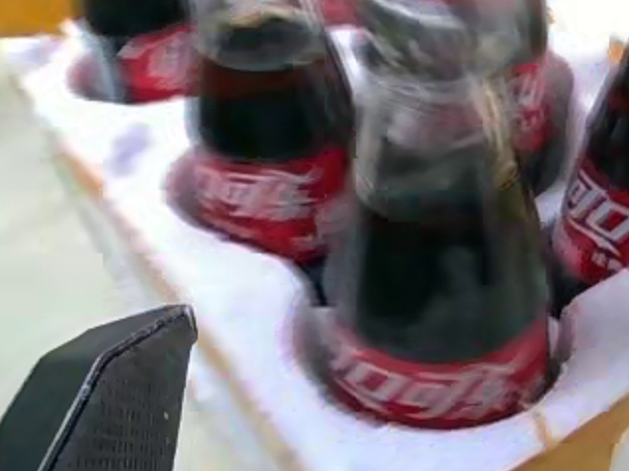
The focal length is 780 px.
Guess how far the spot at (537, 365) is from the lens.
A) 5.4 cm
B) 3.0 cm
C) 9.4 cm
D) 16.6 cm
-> D)
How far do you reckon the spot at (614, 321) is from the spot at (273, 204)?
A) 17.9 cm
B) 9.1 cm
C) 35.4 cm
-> B)
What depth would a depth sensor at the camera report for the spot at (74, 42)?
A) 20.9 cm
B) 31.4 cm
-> B)
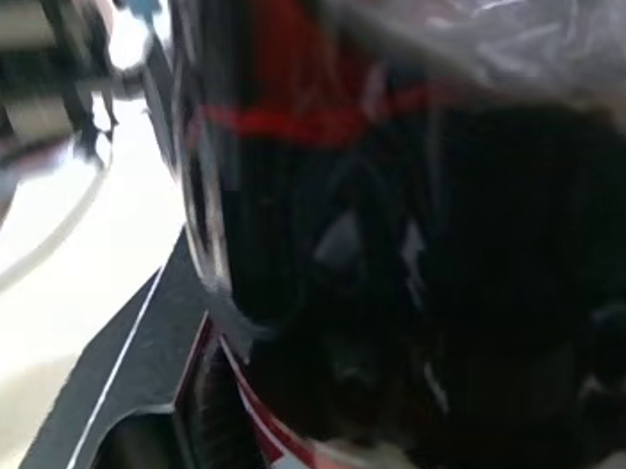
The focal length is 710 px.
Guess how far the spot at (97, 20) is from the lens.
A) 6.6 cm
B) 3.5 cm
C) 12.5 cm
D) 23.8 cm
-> D)
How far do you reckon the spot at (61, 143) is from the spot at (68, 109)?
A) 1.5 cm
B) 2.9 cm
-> A)
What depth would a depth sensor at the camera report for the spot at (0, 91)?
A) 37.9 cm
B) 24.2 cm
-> B)
